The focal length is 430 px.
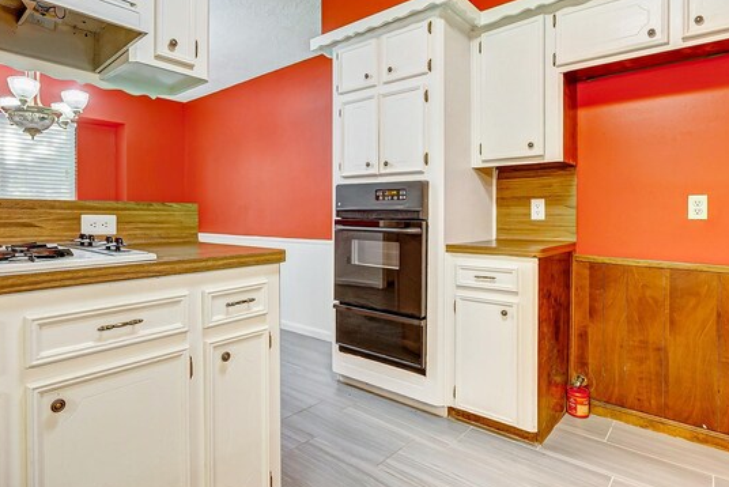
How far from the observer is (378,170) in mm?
2566

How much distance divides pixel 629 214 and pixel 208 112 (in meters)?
4.57

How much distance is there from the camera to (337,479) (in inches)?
72.3

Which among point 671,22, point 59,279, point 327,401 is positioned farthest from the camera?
point 327,401

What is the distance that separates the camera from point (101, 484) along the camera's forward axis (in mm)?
1096

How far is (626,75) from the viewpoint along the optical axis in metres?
2.38

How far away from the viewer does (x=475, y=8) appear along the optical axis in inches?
95.2

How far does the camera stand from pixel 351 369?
2.77m

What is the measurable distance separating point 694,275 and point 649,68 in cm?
108

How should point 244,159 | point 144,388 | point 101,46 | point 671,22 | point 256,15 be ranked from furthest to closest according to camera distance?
1. point 244,159
2. point 256,15
3. point 671,22
4. point 101,46
5. point 144,388

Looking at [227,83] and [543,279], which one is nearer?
[543,279]

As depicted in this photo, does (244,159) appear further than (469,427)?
Yes

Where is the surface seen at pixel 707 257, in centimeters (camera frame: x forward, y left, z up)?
(220, -167, -7)

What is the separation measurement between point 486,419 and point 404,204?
1205mm

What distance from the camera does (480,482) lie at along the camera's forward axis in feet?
6.06

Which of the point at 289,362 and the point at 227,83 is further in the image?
the point at 227,83

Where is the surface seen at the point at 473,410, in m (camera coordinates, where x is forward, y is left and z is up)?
(2.31, -0.57, -0.87)

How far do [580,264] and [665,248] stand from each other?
16.1 inches

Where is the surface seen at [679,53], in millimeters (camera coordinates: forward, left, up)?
(2109, -1479, 895)

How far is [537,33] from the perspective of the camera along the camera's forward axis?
7.67 ft

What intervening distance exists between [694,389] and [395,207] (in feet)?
5.69

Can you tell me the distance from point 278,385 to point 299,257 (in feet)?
8.49

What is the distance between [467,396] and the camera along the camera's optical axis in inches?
91.8
